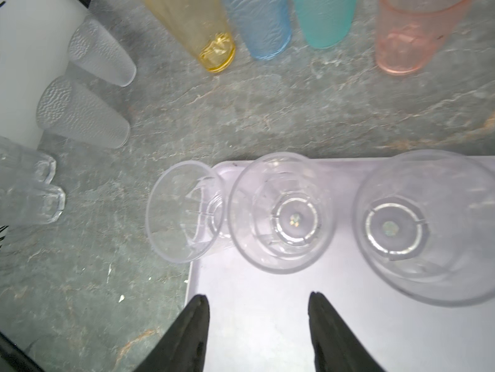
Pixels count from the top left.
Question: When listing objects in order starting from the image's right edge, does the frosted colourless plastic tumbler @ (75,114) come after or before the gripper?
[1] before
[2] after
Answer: [2]

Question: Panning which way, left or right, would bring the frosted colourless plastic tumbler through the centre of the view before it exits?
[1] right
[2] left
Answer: [2]

